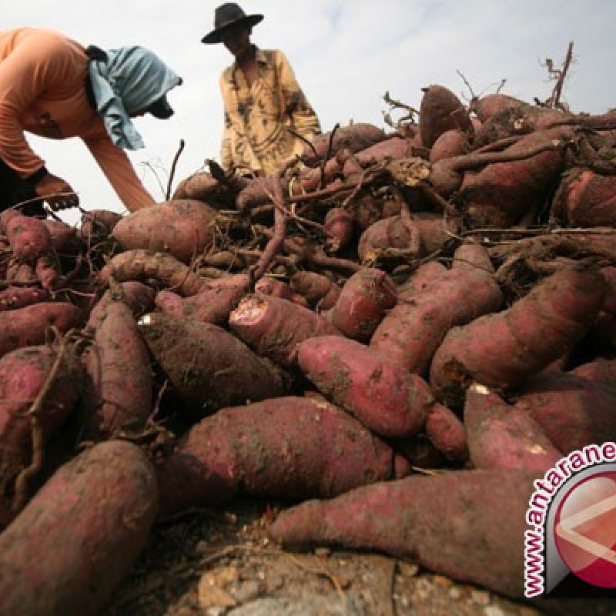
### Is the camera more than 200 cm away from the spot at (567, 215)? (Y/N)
N.

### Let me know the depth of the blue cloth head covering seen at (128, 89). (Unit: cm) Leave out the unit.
193.1

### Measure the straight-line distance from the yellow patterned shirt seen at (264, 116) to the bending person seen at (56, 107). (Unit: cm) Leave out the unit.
78.3

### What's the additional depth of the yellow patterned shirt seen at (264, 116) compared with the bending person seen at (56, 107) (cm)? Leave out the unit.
28.0

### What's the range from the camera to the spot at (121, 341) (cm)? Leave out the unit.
77.4

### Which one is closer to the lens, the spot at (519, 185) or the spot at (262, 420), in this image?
spot at (262, 420)

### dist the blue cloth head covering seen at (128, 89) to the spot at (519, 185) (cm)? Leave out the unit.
143.1

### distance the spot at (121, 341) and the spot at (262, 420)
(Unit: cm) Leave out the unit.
23.9

